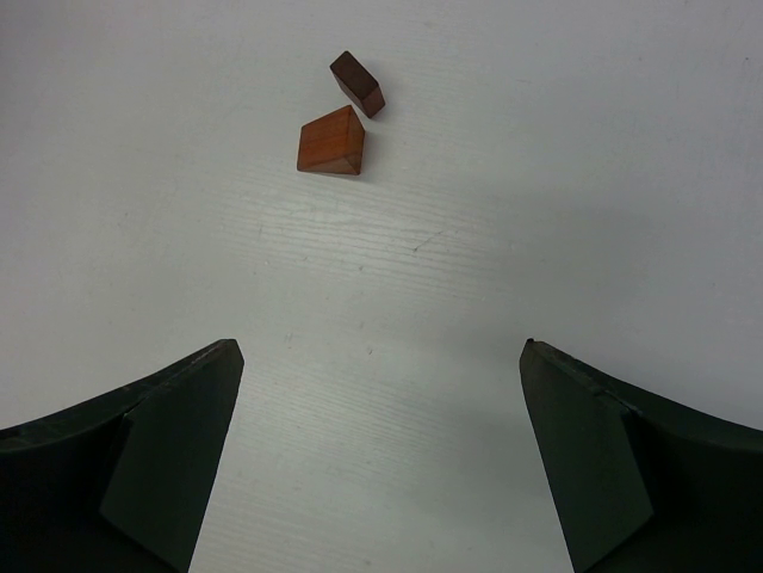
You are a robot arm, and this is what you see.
so is the small dark brown block at [359, 84] left of the tool tip or what
Answer: Yes.
how far do the fingers have to go forward to get to the small dark brown block at [359, 84]
Answer: About 17.8 cm.
